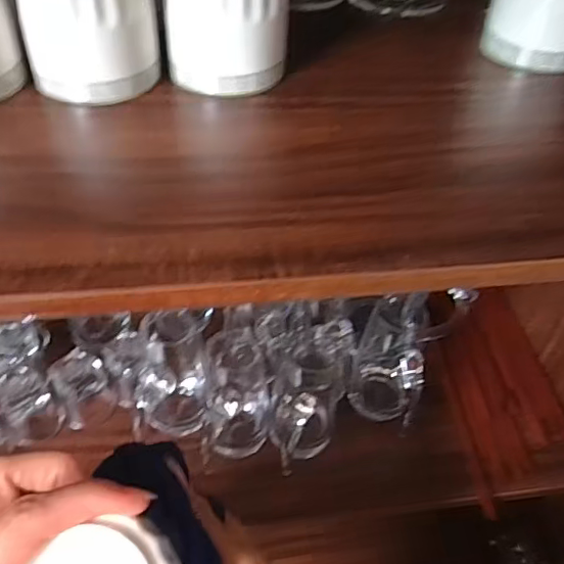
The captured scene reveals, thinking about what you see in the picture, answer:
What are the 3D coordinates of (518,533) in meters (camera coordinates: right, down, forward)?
(0.218, 0.233, 0.517)

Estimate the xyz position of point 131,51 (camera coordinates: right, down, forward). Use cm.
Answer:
(-7.6, -11.5, 29.3)

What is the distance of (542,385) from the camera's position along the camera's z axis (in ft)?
1.49

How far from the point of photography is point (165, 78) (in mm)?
325

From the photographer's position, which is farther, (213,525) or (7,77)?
(7,77)

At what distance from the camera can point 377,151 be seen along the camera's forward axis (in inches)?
11.22

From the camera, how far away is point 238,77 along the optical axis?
309mm

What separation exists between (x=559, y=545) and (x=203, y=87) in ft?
1.44

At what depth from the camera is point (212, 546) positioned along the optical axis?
22.9cm

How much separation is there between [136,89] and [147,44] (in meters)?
0.02

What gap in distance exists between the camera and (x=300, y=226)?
23.6 cm

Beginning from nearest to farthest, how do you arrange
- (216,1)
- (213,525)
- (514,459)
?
1. (213,525)
2. (216,1)
3. (514,459)

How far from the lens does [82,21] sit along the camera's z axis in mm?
272

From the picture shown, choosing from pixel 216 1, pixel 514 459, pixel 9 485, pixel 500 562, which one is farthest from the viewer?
pixel 500 562

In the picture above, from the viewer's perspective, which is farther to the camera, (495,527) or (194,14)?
(495,527)

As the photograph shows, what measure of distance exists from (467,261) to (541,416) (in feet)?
0.88

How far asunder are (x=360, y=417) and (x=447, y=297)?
0.12m

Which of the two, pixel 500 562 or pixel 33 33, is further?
pixel 500 562

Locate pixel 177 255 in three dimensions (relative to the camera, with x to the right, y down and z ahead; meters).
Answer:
(-0.040, -0.010, 0.219)

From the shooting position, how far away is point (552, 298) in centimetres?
46.1

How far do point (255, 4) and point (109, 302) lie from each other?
17.1 centimetres

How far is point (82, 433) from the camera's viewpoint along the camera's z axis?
421 millimetres

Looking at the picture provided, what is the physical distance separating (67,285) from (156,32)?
0.17 metres
